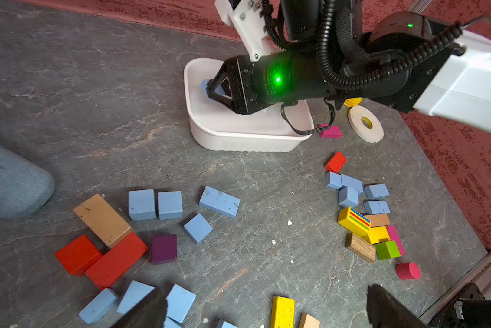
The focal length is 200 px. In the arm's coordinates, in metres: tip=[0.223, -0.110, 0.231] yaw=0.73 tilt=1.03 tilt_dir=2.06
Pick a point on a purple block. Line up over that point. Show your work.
Purple block: pixel (163, 248)
Spot straight below the gripper: (205, 301)
Gap right in the image ≈ -0.063 m
Gap up in the image ≈ 0.055 m
Image right, in the arm's axes = (cos(yaw), sin(yaw)) = (cos(0.73), sin(0.73)) = (0.745, 0.667)
Image up, in the arm's axes = (-sin(yaw), cos(yaw)) = (-0.667, 0.745)
Move = gap right * image right + gap up * image up = -0.063 * (0.745, 0.667) + 0.055 * (-0.667, 0.745) = (-0.084, -0.001) m
New position = tip + move = (0.223, -0.110) + (-0.084, -0.001) = (0.139, -0.111) m
Length of the move = sqrt((-0.084)^2 + (-0.001)^2) = 0.084 m
Lined up already (within 0.02 m)? 0.084 >= 0.02, so no
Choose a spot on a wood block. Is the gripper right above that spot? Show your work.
Wood block: pixel (94, 211)
Spot straight below the gripper: (205, 301)
Gap right in the image ≈ -0.147 m
Gap up in the image ≈ 0.088 m
Image right, in the arm's axes = (cos(yaw), sin(yaw)) = (cos(0.73), sin(0.73)) = (0.745, 0.667)
Image up, in the arm's axes = (-sin(yaw), cos(yaw)) = (-0.667, 0.745)
Move = gap right * image right + gap up * image up = -0.147 * (0.745, 0.667) + 0.088 * (-0.667, 0.745) = (-0.168, -0.032) m
New position = tip + move = (0.223, -0.110) + (-0.168, -0.032) = (0.055, -0.142) m
Length of the move = sqrt((-0.168)^2 + (-0.032)^2) = 0.171 m
Lined up (within 0.02 m)? 0.171 >= 0.02, so no
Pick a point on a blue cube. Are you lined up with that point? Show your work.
Blue cube: pixel (169, 199)
Spot straight below the gripper: (205, 301)
Gap right in the image ≈ -0.070 m
Gap up in the image ≈ 0.117 m
Image right, in the arm's axes = (cos(yaw), sin(yaw)) = (cos(0.73), sin(0.73)) = (0.745, 0.667)
Image up, in the arm's axes = (-sin(yaw), cos(yaw)) = (-0.667, 0.745)
Move = gap right * image right + gap up * image up = -0.070 * (0.745, 0.667) + 0.117 * (-0.667, 0.745) = (-0.130, 0.040) m
New position = tip + move = (0.223, -0.110) + (-0.130, 0.040) = (0.093, -0.070) m
Length of the move = sqrt((-0.130)^2 + 0.040^2) = 0.136 m
Lined up (within 0.02 m)? 0.136 >= 0.02, so no
